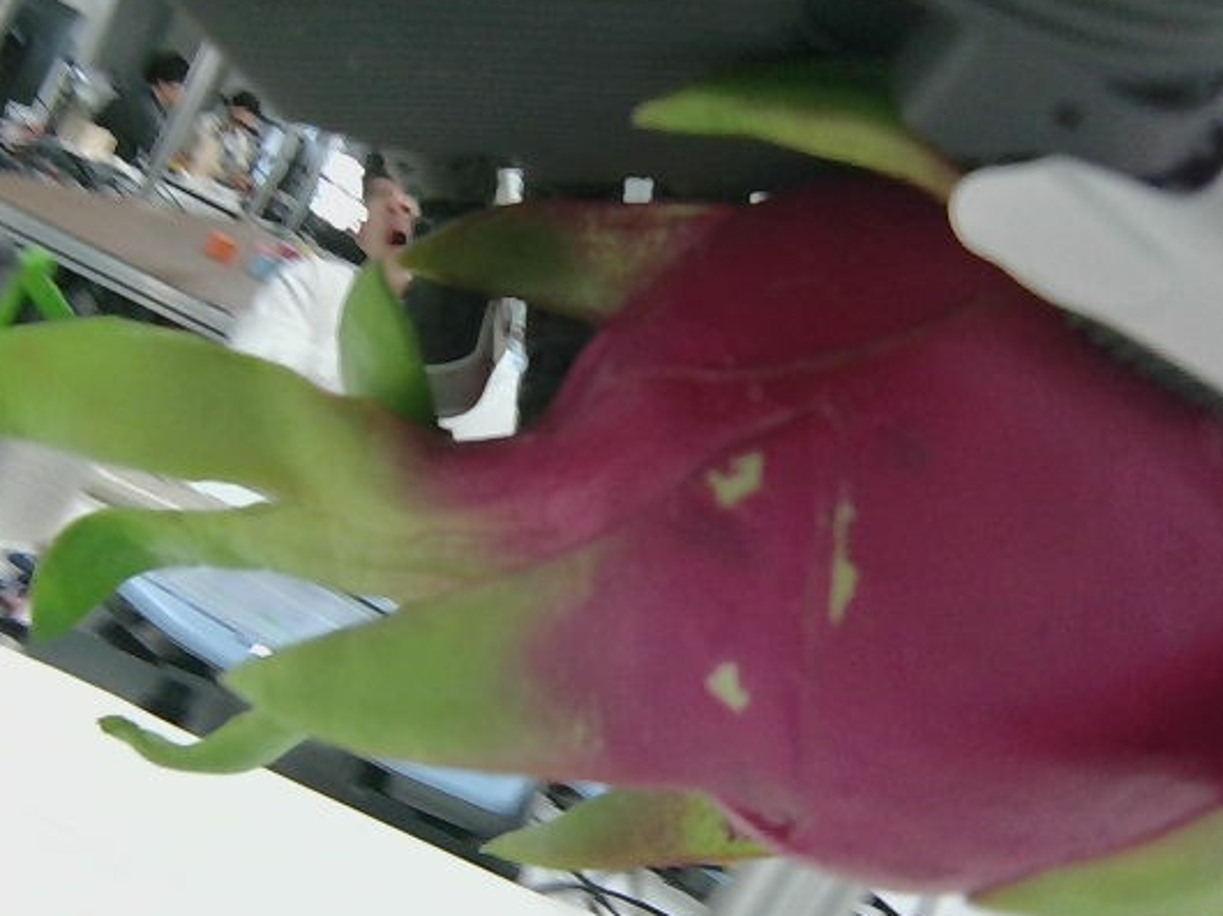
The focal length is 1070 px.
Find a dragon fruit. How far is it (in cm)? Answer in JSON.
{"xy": [848, 564], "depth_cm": 9.2}
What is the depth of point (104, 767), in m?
0.510
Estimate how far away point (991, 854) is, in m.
0.094
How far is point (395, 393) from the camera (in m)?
0.126
